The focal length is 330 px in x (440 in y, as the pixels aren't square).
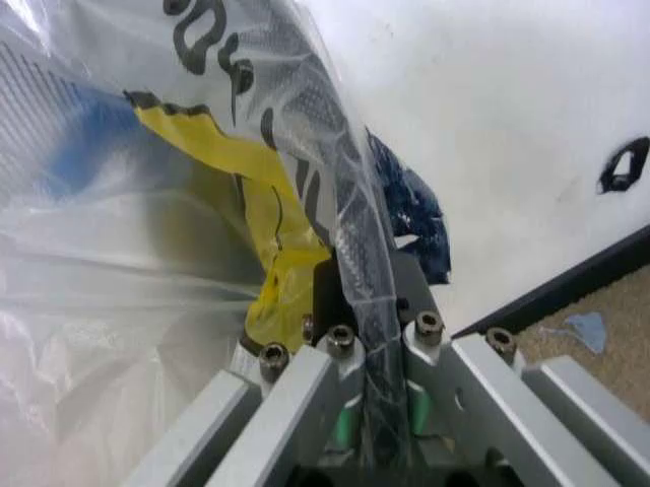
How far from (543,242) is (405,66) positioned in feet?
0.921

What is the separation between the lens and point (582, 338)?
1.497 ft

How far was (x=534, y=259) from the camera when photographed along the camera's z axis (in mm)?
454

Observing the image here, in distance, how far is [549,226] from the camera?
43.2 centimetres

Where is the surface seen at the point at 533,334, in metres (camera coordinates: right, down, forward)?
(0.323, 0.102, 0.492)

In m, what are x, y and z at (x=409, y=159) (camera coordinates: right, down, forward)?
(0.101, -0.072, 0.369)

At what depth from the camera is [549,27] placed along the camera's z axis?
1.066 feet

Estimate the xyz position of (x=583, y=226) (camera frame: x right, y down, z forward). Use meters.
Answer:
(0.356, -0.018, 0.438)

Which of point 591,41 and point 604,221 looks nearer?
point 591,41

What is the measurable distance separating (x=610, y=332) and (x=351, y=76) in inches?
17.49

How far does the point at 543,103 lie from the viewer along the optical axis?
35.8 cm

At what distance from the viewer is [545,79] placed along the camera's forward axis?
0.347 metres

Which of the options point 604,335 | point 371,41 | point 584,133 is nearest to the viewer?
point 371,41

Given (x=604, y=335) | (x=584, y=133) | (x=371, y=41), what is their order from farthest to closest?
(x=604, y=335) → (x=584, y=133) → (x=371, y=41)

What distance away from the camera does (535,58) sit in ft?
1.104

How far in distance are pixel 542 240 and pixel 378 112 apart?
0.279m

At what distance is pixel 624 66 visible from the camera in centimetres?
35.0

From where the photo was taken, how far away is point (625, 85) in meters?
0.359

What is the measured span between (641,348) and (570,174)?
0.199m

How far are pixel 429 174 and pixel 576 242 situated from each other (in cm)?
24.7

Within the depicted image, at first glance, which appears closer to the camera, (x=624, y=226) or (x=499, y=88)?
(x=499, y=88)

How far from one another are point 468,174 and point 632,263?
0.981ft

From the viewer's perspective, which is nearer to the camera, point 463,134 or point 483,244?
point 463,134
